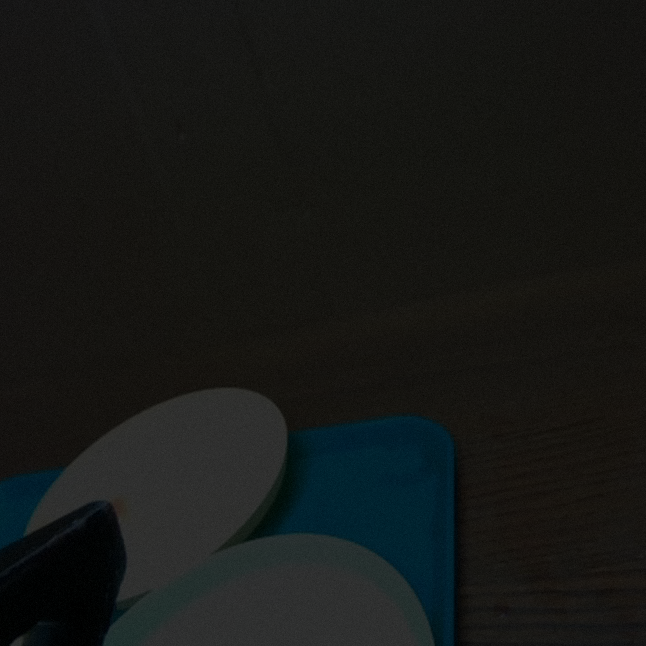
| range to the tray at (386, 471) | 15.4 in. |
